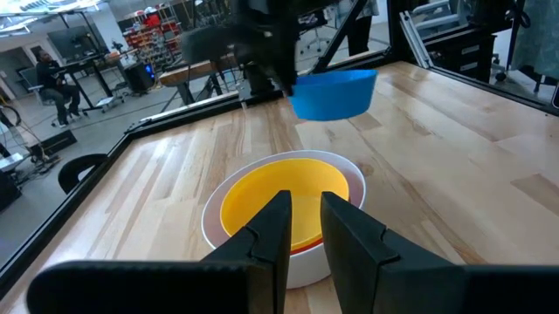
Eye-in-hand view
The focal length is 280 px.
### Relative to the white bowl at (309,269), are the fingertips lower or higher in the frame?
higher

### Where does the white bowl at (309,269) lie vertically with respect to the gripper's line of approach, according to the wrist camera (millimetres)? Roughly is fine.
106 down

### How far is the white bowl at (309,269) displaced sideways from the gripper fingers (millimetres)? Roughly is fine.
12 right

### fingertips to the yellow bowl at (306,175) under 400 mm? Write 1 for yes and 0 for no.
1

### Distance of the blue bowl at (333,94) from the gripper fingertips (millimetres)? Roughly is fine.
234

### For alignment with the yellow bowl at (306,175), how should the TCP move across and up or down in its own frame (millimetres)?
15 right and 64 down

